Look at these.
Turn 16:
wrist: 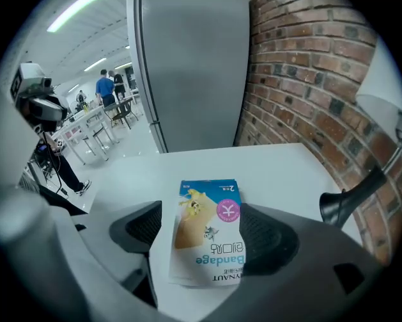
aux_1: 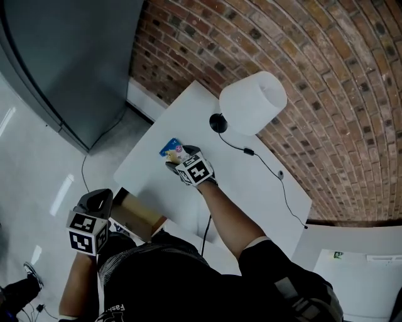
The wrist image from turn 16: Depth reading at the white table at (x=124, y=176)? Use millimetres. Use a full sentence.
The white table at (x=124, y=176) lies at roughly 172 mm from the camera.
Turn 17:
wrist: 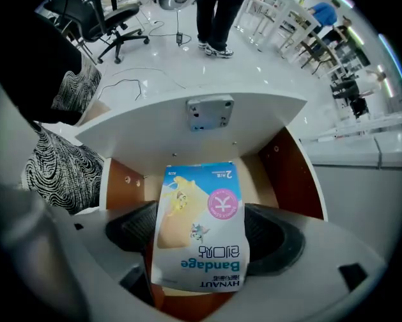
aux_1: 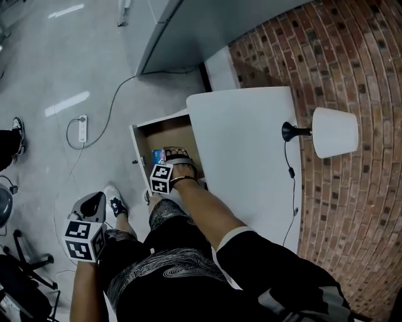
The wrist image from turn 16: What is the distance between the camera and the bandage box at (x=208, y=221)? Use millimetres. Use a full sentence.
The image puts the bandage box at (x=208, y=221) at a depth of 103 mm.
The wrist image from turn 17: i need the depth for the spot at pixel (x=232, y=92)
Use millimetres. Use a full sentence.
The z-distance from the camera to the spot at pixel (x=232, y=92) is 69 mm.
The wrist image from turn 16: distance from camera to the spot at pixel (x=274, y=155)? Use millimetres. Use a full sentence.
The spot at pixel (x=274, y=155) appears at a camera distance of 208 mm.
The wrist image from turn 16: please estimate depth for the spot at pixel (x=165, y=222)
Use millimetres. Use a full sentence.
The spot at pixel (x=165, y=222) sits 119 mm from the camera.
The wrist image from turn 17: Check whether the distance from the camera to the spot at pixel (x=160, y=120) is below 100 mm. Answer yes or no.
yes
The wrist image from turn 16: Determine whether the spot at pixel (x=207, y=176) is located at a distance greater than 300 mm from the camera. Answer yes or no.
no
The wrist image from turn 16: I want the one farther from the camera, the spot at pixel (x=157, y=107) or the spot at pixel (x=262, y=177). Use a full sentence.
Measured from the camera, the farther of the spot at pixel (x=157, y=107) and the spot at pixel (x=262, y=177) is the spot at pixel (x=157, y=107).
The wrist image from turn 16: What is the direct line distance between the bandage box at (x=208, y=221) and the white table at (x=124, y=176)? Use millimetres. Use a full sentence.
In the real scene, the bandage box at (x=208, y=221) and the white table at (x=124, y=176) are separated by 188 mm, point to point.
